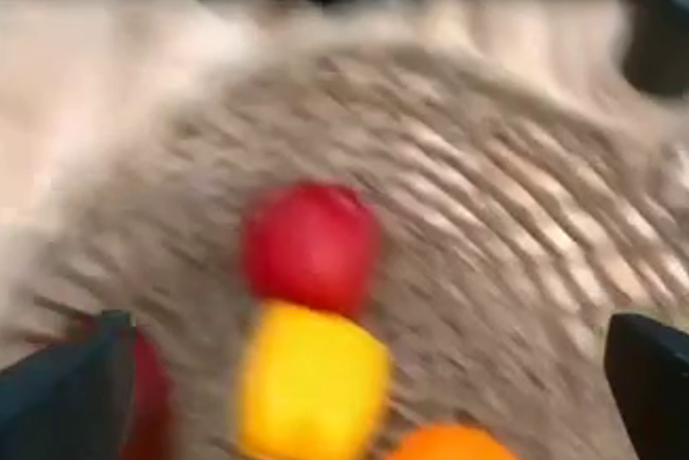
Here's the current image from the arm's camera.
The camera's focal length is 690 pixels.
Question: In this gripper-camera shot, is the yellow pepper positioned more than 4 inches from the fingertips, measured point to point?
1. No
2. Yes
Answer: 2

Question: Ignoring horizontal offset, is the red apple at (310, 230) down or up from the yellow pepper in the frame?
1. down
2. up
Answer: 2

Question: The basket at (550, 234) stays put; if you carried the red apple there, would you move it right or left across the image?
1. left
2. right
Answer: 2

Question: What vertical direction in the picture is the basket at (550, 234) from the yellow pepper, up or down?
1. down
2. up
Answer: 2

